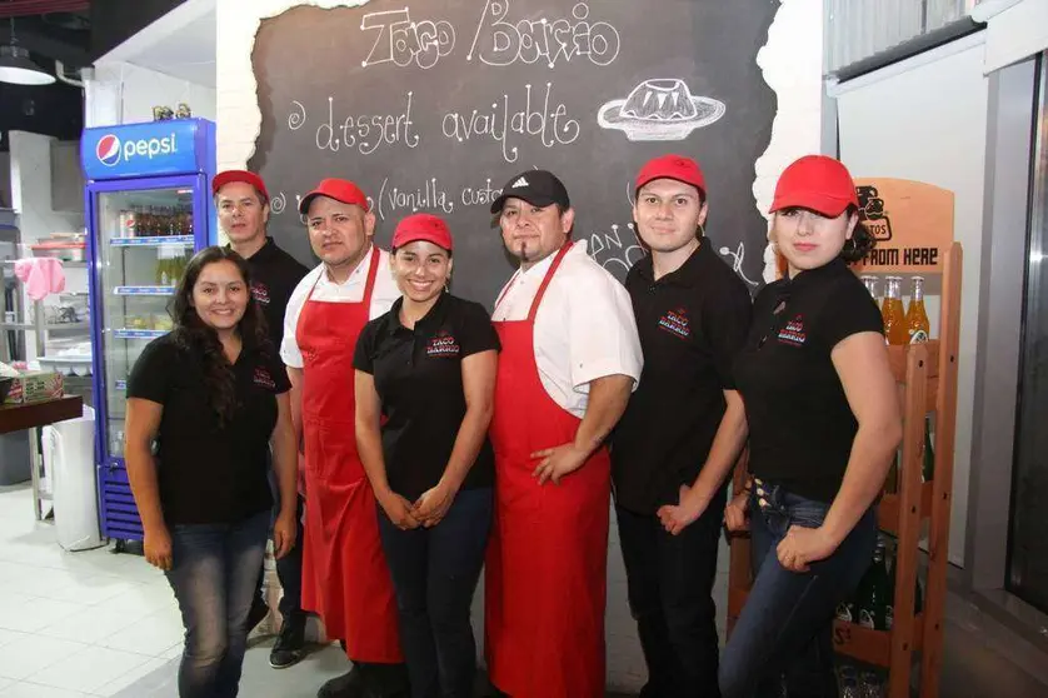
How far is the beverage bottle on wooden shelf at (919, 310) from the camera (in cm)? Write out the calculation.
Endpoints: (914, 276), (920, 343)
Actual size: about 21.8 cm
Size in the image = sqrt((920 - 914)^2 + (343 - 276)^2) = 67 px
Focal length: about 710 px
Distance = focal length * actual size / size in the image = 710 * 21.8 / 67 = 231.0 cm
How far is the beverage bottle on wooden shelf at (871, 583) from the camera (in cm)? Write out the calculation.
Endpoints: (881, 536), (876, 630)
Actual size: about 31.2 cm
Size in the image = sqrt((881 - 876)^2 + (630 - 536)^2) = 94 px
Distance = focal length * actual size / size in the image = 710 * 31.2 / 94 = 235.7 cm
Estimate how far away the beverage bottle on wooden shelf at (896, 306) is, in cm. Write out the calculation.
Endpoints: (889, 276), (897, 345)
Actual size: about 22.6 cm
Size in the image = sqrt((897 - 889)^2 + (345 - 276)^2) = 69 px
Distance = focal length * actual size / size in the image = 710 * 22.6 / 69 = 232.6 cm
